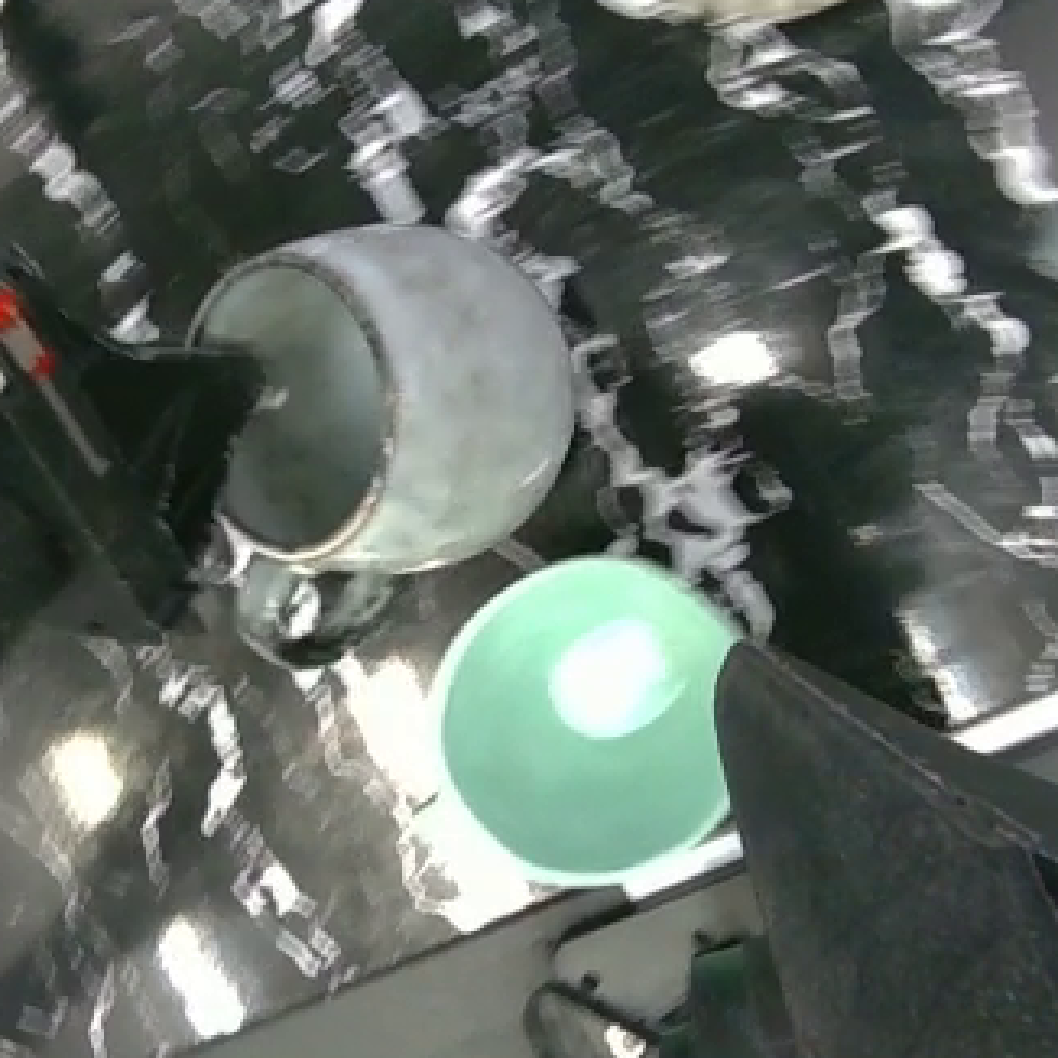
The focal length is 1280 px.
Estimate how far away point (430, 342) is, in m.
0.319
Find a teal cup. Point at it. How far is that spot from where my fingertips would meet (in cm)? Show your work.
Where the fingertips would meet: at (351, 670), depth: about 14.9 cm
Teal cup: at (572, 686), depth: about 40.1 cm
Forward = object depth - fingertip depth = 40.1 - 14.9 = 25.2 cm
Right of the fingertips: about 6.7 cm
Down from the fingertips: about 3.8 cm
Straight-line distance = sqrt(forward^2 + right^2 + down^2) = sqrt(25.2^2 + 6.7^2 + 3.8^2) = 26.4 cm
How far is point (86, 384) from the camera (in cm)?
28.2
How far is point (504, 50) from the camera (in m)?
0.392
